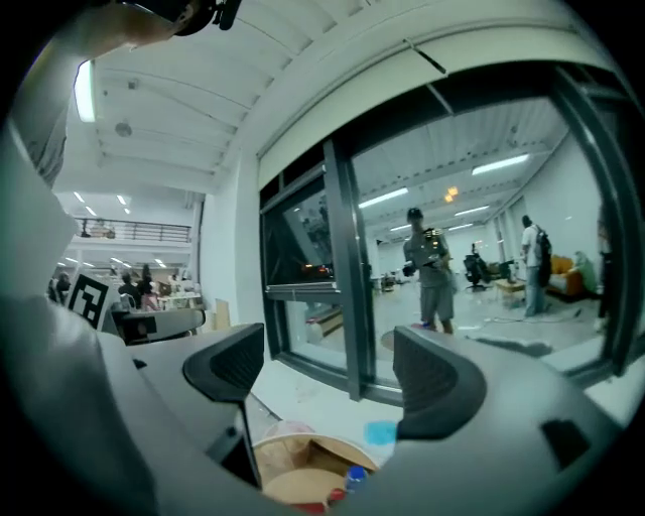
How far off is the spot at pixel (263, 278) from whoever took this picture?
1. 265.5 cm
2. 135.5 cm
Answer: 2
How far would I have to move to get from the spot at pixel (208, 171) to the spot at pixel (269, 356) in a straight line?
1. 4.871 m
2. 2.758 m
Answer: 2
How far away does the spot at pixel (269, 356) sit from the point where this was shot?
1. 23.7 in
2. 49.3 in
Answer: 2
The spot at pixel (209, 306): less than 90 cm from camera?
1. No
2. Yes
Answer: 1
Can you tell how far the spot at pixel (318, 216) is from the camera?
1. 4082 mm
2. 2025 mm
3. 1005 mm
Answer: 3
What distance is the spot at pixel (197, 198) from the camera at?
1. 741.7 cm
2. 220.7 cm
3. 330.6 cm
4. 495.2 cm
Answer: 4
